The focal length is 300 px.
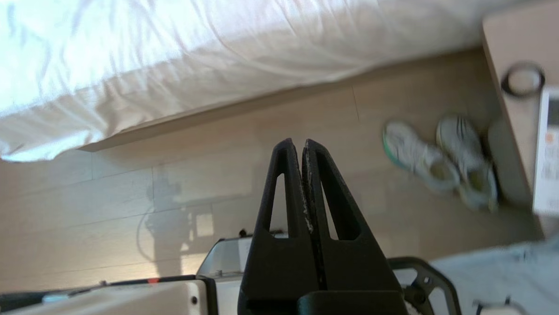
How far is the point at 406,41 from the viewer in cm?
66.0

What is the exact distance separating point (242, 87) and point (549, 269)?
0.689m

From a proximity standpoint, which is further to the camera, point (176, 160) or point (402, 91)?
point (176, 160)

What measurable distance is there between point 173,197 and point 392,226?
34.74 inches

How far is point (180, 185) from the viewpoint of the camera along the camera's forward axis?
4.226 feet

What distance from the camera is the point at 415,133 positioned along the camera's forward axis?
991 millimetres

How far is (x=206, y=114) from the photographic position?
1252mm

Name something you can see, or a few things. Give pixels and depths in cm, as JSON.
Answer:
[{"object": "floor", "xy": [119, 197], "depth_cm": 137.4}]

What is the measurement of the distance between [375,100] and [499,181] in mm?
453

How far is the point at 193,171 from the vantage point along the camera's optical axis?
4.176 ft

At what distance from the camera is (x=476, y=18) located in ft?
1.987

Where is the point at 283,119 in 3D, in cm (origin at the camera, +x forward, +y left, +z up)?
(117.2, -1.5, 14.8)

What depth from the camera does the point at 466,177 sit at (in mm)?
894

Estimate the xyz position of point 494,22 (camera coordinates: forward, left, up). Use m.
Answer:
(0.548, -0.392, 0.246)

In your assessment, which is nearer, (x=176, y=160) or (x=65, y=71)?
(x=65, y=71)

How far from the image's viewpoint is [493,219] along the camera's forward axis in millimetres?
951

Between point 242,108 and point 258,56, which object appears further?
point 242,108

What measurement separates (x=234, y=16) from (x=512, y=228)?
3.340ft
